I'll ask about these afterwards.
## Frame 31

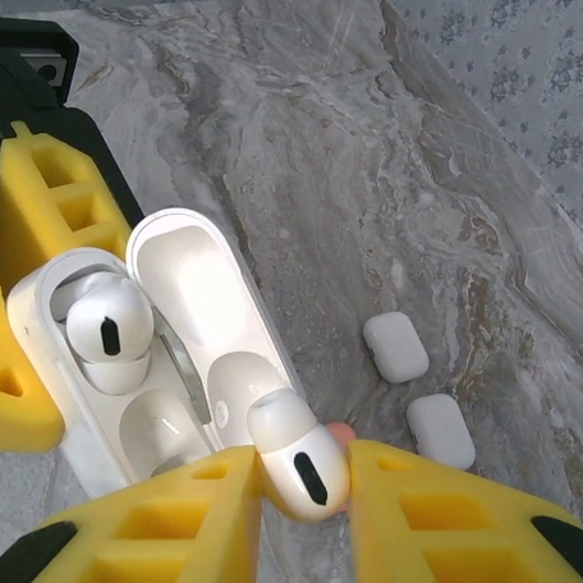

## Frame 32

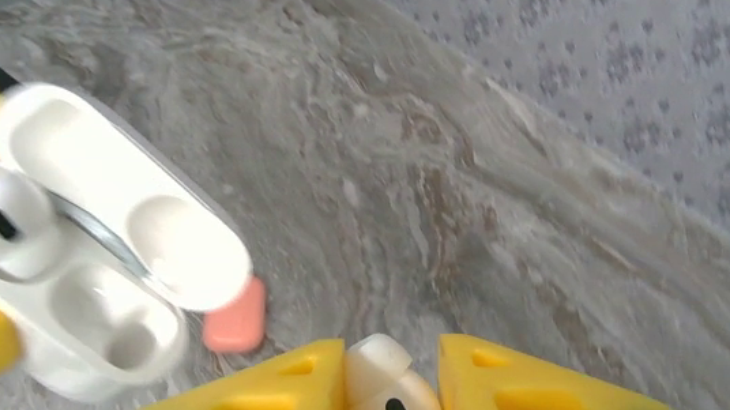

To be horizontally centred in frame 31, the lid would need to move right.
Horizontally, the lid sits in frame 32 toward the left.
